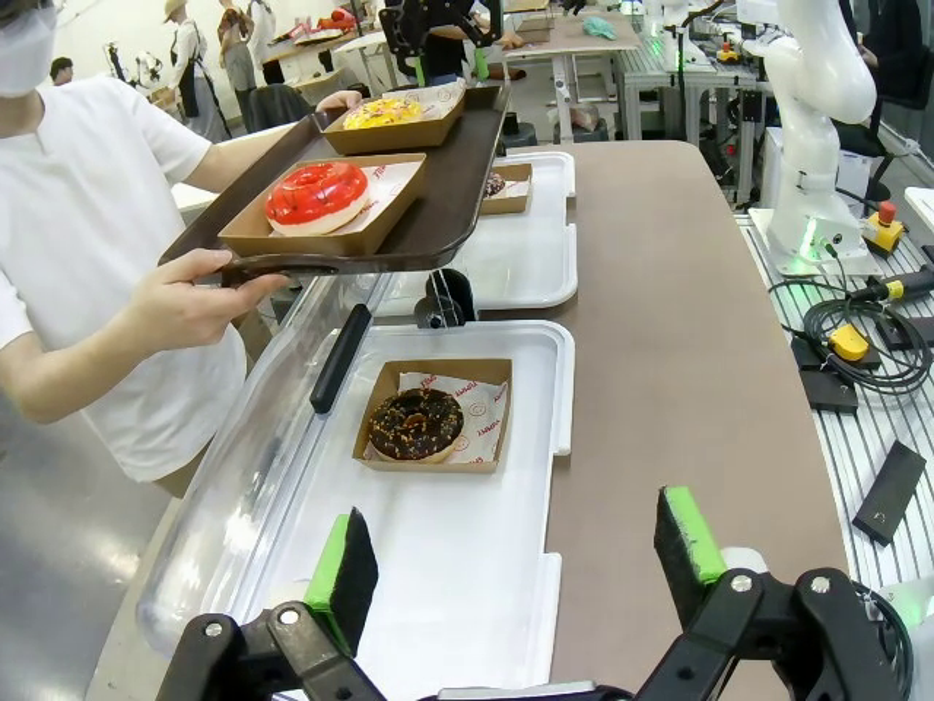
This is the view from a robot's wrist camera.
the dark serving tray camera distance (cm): 44.9
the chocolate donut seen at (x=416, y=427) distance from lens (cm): 50.6
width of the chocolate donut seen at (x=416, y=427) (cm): 9.1
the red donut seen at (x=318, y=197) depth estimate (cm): 41.0
